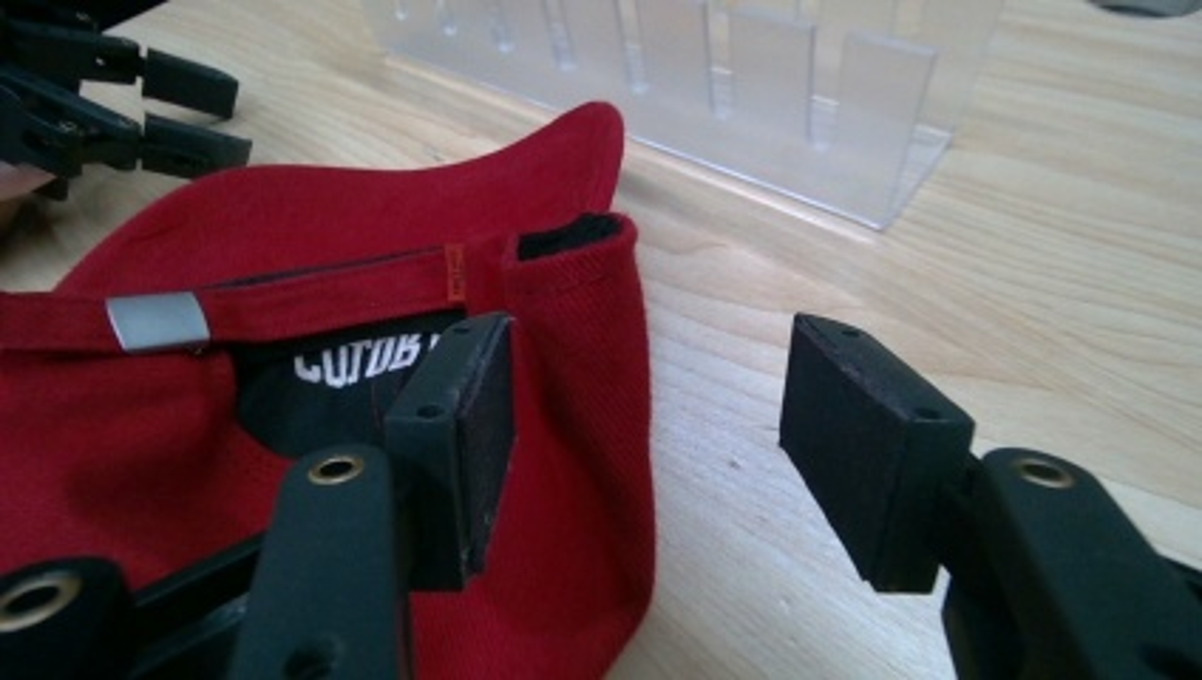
Any idea how wide the silver buckle at [154, 318] is?
Answer:
That'd be about 1.5 cm.
Measure the straight-line distance from the cap at [287, 230] to the rack at [738, 86].
Answer:
Straight line: 17.3 cm.
